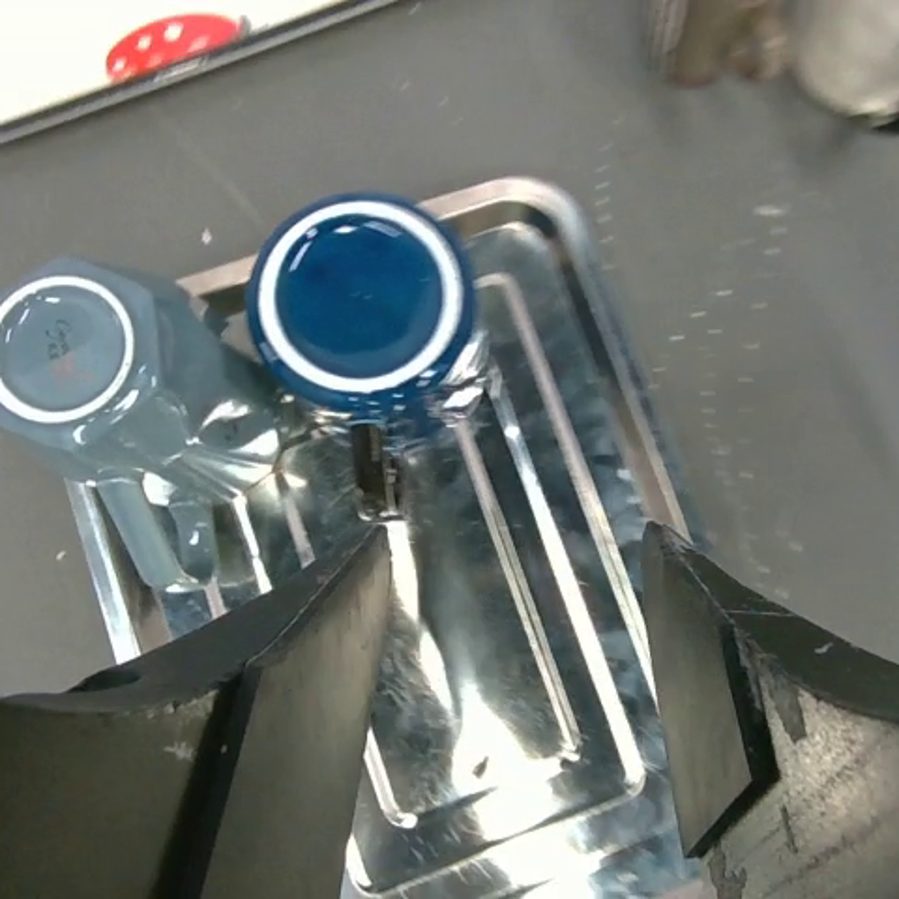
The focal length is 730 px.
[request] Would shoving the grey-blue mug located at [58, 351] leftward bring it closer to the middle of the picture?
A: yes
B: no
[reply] B
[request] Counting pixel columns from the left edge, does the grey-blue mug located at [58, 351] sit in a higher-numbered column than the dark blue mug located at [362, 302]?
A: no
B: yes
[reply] A
